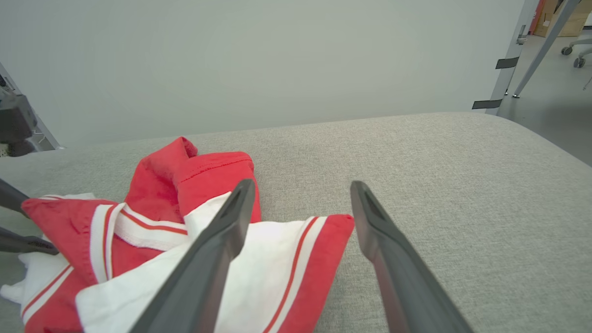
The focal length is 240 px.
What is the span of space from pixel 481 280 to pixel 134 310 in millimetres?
213

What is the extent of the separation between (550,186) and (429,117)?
0.611 ft

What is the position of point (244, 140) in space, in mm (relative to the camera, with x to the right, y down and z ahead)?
(-76, -39, 357)

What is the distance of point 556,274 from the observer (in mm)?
157

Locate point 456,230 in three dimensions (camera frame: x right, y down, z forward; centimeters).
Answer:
(12.9, 5.1, 19.1)

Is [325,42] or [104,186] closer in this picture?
[104,186]

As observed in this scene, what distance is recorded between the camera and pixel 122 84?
21.84 inches

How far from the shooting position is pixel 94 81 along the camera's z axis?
0.552 m

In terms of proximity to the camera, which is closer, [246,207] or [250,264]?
[246,207]

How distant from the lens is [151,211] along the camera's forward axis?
211mm

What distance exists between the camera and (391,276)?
6.5cm

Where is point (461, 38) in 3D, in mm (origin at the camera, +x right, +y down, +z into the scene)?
(331, -255, 470)

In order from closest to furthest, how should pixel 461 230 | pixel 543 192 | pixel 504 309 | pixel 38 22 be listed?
1. pixel 504 309
2. pixel 461 230
3. pixel 543 192
4. pixel 38 22

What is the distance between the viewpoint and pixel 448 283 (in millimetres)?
159

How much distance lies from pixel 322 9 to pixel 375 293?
18.86 inches

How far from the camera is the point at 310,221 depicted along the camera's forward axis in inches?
5.63

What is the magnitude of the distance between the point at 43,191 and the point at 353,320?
1.249ft

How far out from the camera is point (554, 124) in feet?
3.542

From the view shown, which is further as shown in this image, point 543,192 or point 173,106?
point 173,106

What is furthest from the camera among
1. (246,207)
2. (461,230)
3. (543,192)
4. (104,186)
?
(104,186)

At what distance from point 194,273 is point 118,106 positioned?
695 mm

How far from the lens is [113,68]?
1.747 ft

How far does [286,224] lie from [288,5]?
0.451 m
